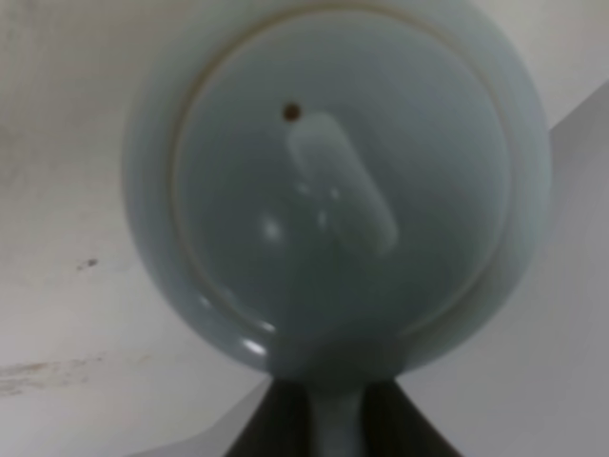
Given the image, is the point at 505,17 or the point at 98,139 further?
the point at 505,17

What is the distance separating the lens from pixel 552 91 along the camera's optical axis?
0.34 metres

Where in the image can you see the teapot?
[338,182]

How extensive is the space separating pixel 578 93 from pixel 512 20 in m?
0.12

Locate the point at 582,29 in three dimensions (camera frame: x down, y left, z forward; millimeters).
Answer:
(-105, -145, 300)

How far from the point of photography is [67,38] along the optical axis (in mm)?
185

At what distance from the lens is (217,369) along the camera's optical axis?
0.52 meters

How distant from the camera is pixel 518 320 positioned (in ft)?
1.36

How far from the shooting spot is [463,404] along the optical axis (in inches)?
17.25

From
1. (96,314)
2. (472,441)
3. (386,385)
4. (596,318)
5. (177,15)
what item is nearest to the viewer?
(386,385)

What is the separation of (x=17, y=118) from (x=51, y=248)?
8.6 centimetres

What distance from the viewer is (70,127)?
215 mm

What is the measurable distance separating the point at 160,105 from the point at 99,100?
0.02 metres

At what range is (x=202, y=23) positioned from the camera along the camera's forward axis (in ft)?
0.66

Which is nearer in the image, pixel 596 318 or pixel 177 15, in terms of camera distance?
pixel 177 15

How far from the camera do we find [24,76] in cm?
18.9

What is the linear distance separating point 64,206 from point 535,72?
0.25 m

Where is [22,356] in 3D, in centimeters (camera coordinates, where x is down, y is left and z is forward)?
(7.5, 17.0, 34.9)
